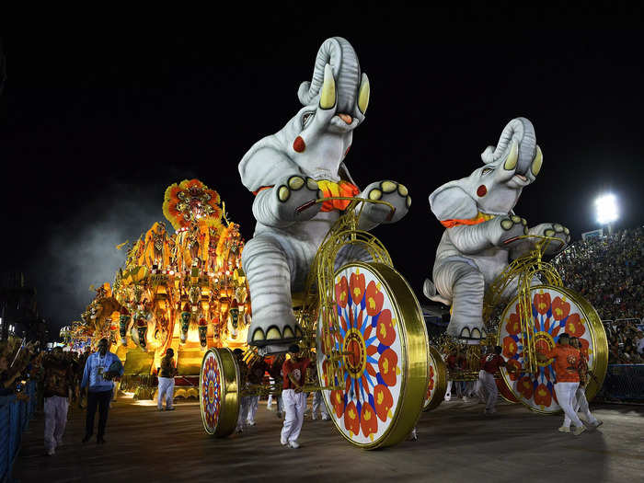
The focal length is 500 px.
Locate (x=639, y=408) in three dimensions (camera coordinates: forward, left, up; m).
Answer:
(8.12, -5.16, -2.72)

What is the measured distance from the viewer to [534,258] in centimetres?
754

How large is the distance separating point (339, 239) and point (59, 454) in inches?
148

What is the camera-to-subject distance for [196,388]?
12234 millimetres

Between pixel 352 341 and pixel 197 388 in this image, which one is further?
pixel 197 388

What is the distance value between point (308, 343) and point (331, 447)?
1145 mm

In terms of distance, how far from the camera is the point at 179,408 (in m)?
10.3

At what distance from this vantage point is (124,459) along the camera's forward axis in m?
4.84

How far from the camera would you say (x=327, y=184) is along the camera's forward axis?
595 centimetres

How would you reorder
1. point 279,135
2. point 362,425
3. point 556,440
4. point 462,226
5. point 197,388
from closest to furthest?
point 362,425 → point 556,440 → point 279,135 → point 462,226 → point 197,388

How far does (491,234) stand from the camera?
25.8ft

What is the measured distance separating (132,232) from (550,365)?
22031mm

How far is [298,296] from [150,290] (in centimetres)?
777

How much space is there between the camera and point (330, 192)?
591 centimetres

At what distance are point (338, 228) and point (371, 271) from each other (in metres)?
1.14

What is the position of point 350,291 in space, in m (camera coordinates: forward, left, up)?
(4.77, -0.27, -0.47)

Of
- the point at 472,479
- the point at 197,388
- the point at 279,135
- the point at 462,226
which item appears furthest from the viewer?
the point at 197,388

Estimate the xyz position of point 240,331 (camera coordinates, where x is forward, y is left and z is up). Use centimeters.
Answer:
(1303, 212, -235)

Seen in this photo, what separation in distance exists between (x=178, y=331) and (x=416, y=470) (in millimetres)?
10126

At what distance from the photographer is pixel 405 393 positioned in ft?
12.6

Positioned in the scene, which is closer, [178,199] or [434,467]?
[434,467]

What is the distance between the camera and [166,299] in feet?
42.8

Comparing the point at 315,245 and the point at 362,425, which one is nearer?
the point at 362,425
